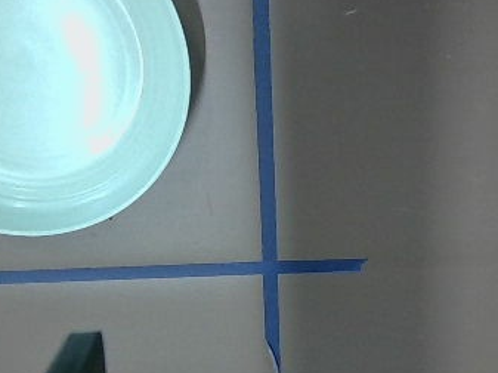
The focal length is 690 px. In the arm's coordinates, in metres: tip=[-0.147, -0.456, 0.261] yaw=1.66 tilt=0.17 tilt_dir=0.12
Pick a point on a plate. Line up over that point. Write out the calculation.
Plate: pixel (8, 48)
Where the gripper would land: (286, 79)
Error right in the image ≈ -0.158 m
Error up in the image ≈ 0.022 m
Image right, in the arm's axes = (cos(yaw), sin(yaw)) = (cos(1.66), sin(1.66)) = (-0.089, 0.996)
Image up, in the arm's axes = (-sin(yaw), cos(yaw)) = (-0.996, -0.089)
Move = error right · image right + error up · image up = -0.158 · (-0.089, 0.996) + 0.022 · (-0.996, -0.089) = (-0.008, -0.159) m
New position = tip + move = (-0.147, -0.456) + (-0.008, -0.159) = (-0.155, -0.615) m
Distance to move = √((-0.008)² + (-0.159)²) = 0.159 m
Lined up already (within 0.02 m)? 0.159 ≥ 0.02, so no
